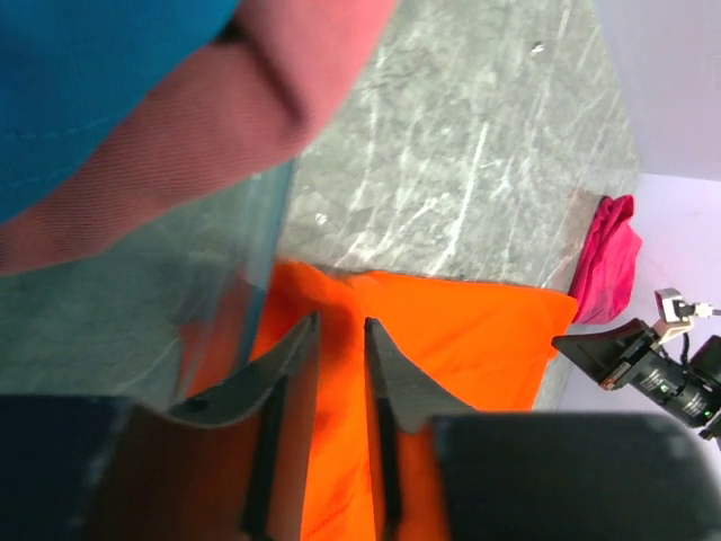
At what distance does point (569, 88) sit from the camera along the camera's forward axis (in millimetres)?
431

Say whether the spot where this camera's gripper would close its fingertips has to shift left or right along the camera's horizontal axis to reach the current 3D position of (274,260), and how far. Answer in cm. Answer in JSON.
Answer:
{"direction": "left", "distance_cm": 3.5}

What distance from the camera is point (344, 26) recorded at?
79 millimetres

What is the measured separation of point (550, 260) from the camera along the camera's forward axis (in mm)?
540

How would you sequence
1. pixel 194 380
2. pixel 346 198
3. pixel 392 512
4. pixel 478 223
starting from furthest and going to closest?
1. pixel 478 223
2. pixel 346 198
3. pixel 194 380
4. pixel 392 512

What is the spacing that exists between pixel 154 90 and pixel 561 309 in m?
0.618

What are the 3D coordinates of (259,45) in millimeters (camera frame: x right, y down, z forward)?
(-16, -36, 69)

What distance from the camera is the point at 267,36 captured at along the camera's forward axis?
69 millimetres

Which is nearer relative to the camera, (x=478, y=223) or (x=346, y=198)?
(x=346, y=198)

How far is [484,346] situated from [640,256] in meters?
0.578

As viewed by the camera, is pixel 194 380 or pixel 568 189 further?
pixel 568 189

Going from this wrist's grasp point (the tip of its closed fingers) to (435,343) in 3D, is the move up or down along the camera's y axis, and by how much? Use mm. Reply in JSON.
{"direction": "down", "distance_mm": 39}

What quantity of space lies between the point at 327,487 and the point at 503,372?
11.47 inches

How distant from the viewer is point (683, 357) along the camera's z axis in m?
0.605

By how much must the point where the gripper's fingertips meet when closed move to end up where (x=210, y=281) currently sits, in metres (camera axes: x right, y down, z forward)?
(-0.058, -0.014, 0.039)

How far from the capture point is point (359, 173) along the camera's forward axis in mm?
239

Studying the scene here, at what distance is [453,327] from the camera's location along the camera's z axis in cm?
37.5

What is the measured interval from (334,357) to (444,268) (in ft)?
0.455

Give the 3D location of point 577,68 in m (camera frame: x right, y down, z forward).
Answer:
(0.215, -0.202, 0.430)

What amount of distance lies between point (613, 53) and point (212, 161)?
0.567 meters

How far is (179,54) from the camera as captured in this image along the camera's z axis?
65 mm

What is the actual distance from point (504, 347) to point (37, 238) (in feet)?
1.550

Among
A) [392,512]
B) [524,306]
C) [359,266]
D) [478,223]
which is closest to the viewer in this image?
[392,512]

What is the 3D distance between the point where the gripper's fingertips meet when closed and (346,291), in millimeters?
88

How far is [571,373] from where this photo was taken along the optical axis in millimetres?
874

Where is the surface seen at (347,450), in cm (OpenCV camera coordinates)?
(-0.8, 11.9, 29.7)

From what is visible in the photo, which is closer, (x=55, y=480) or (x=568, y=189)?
(x=55, y=480)
